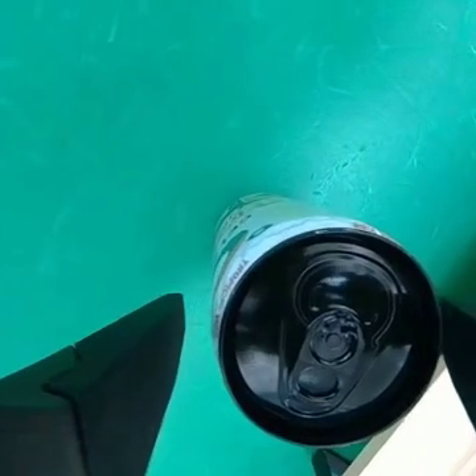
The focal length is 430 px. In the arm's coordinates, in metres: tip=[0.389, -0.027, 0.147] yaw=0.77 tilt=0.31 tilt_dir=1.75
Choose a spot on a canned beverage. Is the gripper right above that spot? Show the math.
Canned beverage: pixel (327, 323)
Going straight down, the gripper lands at: (313, 313)
Gap right in the picture ≈ 0.001 m
Gap up in the picture ≈ -0.001 m
Picture right, in the arm's axes = (cos(yaw), sin(yaw)) = (cos(0.77), sin(0.77)) = (0.718, 0.696)
Picture up, in the arm's axes = (-sin(yaw), cos(yaw)) = (-0.696, 0.718)
Move = gap right × picture right + gap up × picture up = 0.001 × (0.718, 0.696) + (-0.001) × (-0.696, 0.718) = (0.001, 0.000) m
New position = tip + move = (0.389, -0.027) + (0.001, 0.000) = (0.390, -0.027) m
Distance to move = √(0.001² + 0.000²) = 0.001 m
Lined up (within 0.02 m)? 0.001 < 0.02, so yes
